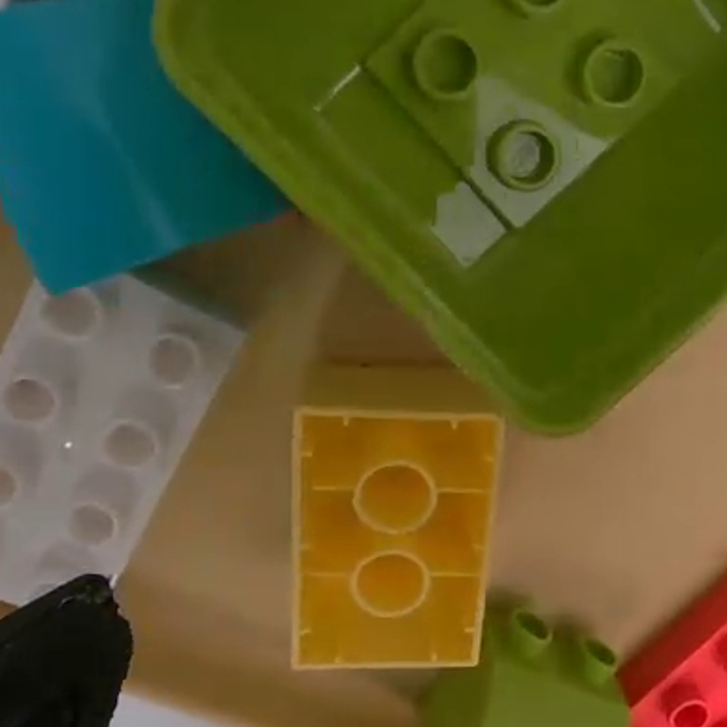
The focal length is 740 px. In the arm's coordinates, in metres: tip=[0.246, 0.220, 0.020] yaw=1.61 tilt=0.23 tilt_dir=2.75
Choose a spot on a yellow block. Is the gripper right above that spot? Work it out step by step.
Yellow block: pixel (393, 539)
Where the gripper would land: (458, 522)
Error right in the picture ≈ -0.011 m
Error up in the picture ≈ -0.003 m
Picture right, in the arm's axes = (cos(yaw), sin(yaw)) = (cos(1.61), sin(1.61)) = (-0.039, 0.999)
Picture up, in the arm's axes = (-sin(yaw), cos(yaw)) = (-0.999, -0.039)
Move = error right × picture right + error up × picture up = -0.011 × (-0.039, 0.999) + (-0.003) × (-0.999, -0.039) = (0.003, -0.011) m
Target = tip + move = (0.246, 0.220) + (0.003, -0.011) = (0.249, 0.209) m
Distance to move = √(0.003² + (-0.011)²) = 0.011 m
Lined up (within 0.02 m)? 0.011 < 0.02, so yes
